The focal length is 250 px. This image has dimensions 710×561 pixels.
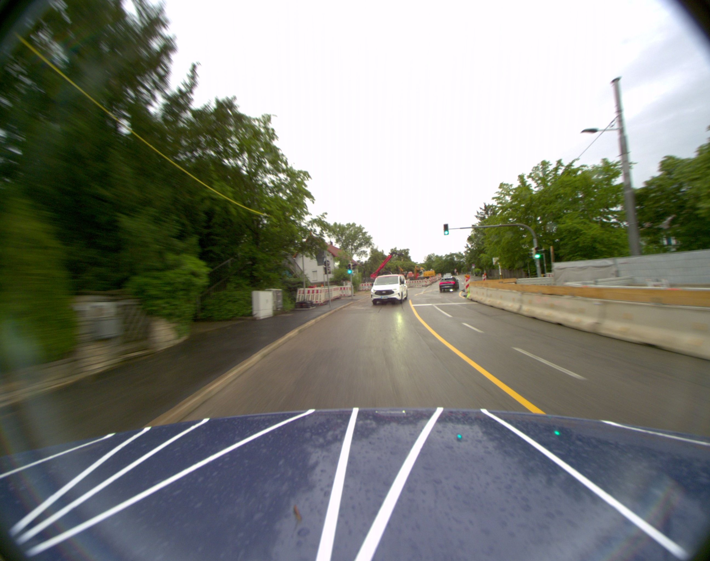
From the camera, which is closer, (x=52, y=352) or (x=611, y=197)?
(x=52, y=352)

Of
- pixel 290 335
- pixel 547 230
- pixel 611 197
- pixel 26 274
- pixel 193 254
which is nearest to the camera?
pixel 26 274

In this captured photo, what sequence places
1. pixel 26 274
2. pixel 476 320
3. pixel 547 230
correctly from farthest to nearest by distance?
pixel 547 230 > pixel 476 320 > pixel 26 274

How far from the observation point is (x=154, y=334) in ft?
19.0

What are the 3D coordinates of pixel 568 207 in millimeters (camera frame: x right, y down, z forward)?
(17240, -6159, 20263)

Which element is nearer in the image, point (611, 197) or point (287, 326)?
point (287, 326)

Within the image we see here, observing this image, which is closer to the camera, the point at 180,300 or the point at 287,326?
the point at 180,300

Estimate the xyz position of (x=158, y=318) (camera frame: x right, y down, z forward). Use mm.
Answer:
(-4541, 818, 5731)

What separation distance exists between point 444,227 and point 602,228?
10.8 m

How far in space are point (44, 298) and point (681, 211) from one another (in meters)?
21.9

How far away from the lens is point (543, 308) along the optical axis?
327 inches

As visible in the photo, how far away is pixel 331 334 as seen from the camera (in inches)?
316

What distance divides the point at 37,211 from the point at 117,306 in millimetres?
3083

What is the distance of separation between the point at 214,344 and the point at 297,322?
3.60m

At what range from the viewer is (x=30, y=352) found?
3.60 m

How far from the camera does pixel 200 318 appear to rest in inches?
444

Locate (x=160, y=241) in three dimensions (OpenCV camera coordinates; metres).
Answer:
(-4.98, -1.05, 6.33)

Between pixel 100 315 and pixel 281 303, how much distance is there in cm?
826

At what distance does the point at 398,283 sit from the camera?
674 inches

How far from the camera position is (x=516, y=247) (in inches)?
985

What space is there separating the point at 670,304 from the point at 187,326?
1111 cm

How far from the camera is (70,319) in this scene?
13.6ft

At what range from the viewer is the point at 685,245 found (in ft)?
38.5
